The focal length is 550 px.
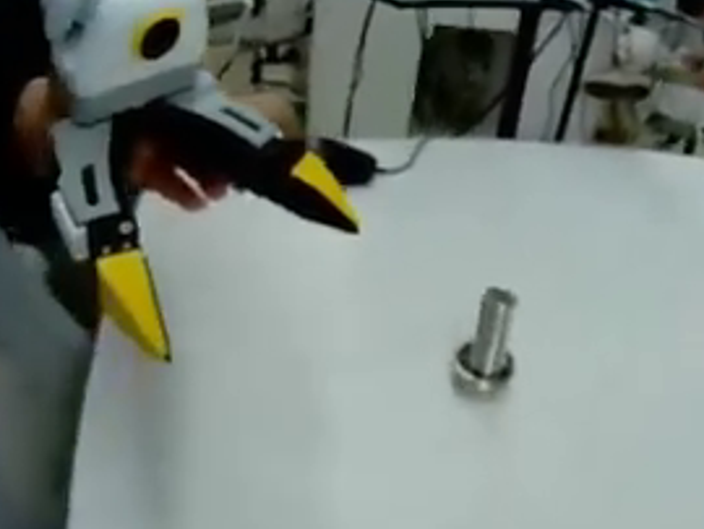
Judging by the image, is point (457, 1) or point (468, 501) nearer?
point (468, 501)

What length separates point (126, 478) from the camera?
26.6cm

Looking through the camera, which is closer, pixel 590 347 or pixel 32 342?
pixel 32 342

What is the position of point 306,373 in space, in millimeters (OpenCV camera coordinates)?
(-28, 64, 327)

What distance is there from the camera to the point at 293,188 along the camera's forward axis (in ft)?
0.96

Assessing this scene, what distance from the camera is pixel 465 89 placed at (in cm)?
257.9

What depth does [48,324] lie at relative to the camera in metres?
0.33

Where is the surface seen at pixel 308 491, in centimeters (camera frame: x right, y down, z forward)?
(-2.5, 11.1, 26.0)

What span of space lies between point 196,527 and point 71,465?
94 millimetres

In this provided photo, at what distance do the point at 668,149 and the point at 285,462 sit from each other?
243.7 cm

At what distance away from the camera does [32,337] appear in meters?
0.32

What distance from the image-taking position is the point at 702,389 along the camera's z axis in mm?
311

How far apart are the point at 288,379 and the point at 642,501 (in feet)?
0.70

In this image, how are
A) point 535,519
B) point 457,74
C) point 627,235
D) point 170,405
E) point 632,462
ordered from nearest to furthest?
point 535,519
point 632,462
point 170,405
point 627,235
point 457,74

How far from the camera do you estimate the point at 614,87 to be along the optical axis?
1992mm

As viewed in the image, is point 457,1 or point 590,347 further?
point 457,1

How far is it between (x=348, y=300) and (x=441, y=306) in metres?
0.07

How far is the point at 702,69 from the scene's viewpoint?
1.93 metres

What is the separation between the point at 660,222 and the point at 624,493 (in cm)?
34.7

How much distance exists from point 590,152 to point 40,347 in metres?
0.62

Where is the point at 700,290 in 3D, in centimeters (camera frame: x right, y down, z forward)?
(29.3, 1.4, 40.5)

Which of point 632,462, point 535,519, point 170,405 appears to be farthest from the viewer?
point 170,405

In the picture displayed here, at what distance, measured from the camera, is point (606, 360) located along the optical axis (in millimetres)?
335
